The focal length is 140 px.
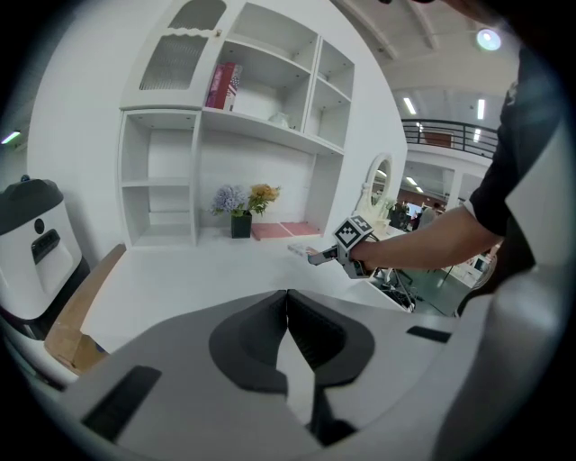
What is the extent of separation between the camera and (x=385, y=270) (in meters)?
1.70

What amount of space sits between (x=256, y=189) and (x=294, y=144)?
13.66 inches

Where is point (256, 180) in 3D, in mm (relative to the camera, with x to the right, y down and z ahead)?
(-170, -270, 738)

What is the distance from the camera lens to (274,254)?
1.865 ft

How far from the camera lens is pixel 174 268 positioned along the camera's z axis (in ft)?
1.16

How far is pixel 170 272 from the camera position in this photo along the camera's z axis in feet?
1.10

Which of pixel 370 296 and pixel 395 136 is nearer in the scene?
pixel 370 296

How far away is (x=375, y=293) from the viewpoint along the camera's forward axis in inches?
19.87

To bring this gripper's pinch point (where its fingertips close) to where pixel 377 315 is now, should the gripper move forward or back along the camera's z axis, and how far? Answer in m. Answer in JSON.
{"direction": "back", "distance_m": 0.052}

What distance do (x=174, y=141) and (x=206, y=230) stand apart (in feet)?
1.54

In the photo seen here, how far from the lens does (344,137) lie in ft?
2.08

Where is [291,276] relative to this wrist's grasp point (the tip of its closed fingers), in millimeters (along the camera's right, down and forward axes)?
(10, 117, 342)

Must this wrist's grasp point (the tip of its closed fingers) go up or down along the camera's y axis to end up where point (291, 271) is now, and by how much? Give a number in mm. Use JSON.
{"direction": "down", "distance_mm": 106}

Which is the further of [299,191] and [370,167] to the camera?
[370,167]

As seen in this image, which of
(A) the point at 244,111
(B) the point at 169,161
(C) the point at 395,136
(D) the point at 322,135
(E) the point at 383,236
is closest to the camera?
(B) the point at 169,161

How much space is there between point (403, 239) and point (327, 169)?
2.130 feet

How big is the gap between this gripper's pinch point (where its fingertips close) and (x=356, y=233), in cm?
25.9

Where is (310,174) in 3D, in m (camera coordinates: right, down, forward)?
(0.173, -0.371, 0.890)

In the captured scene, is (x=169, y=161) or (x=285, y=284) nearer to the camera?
(x=285, y=284)

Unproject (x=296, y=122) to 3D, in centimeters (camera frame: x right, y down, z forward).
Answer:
(4.8, -47.8, 52.4)

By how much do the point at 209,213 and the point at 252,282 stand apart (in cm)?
47.8

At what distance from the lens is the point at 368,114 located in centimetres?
92.0

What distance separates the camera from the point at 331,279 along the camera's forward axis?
18.59 inches

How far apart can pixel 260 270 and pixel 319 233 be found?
0.52 m

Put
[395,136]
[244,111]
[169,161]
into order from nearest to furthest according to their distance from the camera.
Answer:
1. [169,161]
2. [244,111]
3. [395,136]

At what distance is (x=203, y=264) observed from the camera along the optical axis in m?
0.41

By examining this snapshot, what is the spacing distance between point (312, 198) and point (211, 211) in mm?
651
